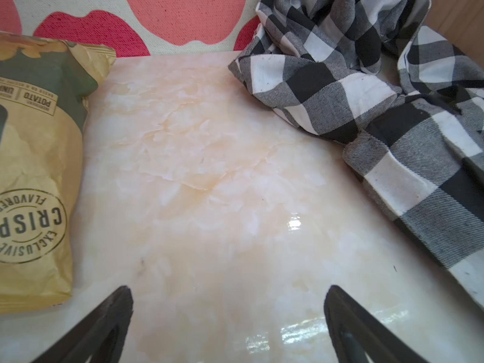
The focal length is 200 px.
vertical aim offset for the chips bag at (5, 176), gripper frame = up 30 mm
hand-frame displacement to the crumpled checked shirt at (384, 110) = right 131 mm / up 59 mm / forward 119 mm
tool tip to the chips bag along axis = 57 mm
left/right shift for the chips bag = left 147 mm
